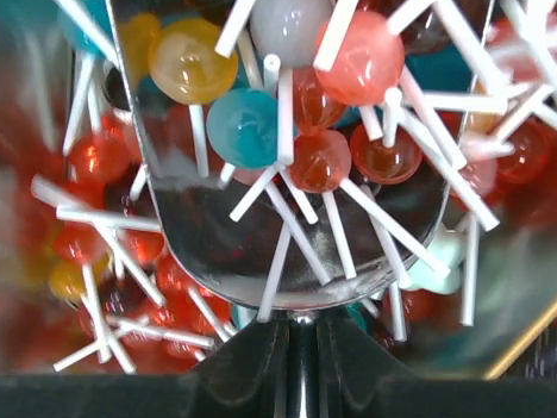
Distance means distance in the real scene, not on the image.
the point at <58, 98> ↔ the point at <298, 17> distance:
8 cm
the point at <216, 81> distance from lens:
8 cm
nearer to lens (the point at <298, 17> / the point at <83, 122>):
the point at <298, 17>
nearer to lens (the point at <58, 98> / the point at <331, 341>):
the point at <331, 341>
